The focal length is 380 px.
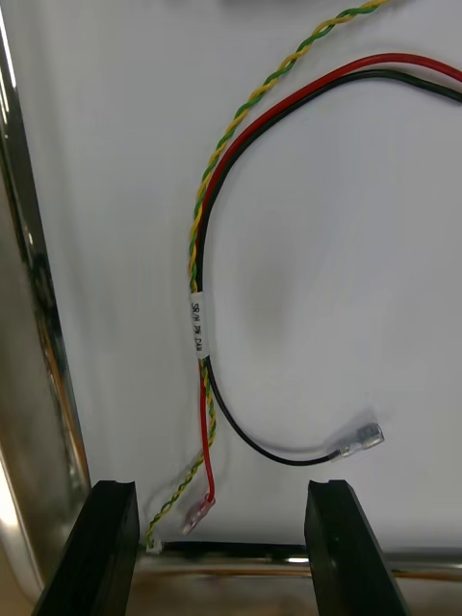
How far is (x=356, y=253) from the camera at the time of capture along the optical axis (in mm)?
116

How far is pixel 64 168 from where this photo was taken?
0.110 meters

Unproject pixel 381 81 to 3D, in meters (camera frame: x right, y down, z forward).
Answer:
(0.042, -0.059, 0.098)

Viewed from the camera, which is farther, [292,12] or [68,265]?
[68,265]

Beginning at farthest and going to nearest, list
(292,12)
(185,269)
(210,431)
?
(210,431)
(185,269)
(292,12)

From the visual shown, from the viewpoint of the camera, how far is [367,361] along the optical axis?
13.0cm

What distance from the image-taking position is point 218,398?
13.7 cm

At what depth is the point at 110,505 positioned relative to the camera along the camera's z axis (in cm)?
9.3

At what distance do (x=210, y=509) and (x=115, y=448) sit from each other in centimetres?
4.9

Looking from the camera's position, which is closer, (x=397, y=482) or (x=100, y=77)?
(x=100, y=77)

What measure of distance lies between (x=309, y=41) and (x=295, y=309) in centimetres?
7.4

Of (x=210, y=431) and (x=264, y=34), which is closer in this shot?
(x=264, y=34)

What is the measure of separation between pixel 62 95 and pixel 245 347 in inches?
3.64

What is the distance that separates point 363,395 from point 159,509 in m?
0.098

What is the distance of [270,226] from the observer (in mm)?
114

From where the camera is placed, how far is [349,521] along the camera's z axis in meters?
0.088

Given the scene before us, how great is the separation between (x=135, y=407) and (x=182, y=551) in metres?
0.077

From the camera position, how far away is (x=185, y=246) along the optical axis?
117 millimetres

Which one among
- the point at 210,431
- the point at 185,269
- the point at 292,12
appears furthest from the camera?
the point at 210,431

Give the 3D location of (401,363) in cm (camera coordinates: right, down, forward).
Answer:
(6.1, 1.9, 13.0)

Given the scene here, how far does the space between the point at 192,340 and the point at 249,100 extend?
0.244ft

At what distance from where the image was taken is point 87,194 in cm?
11.2

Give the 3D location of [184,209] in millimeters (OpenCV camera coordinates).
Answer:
(-11, -29, 113)
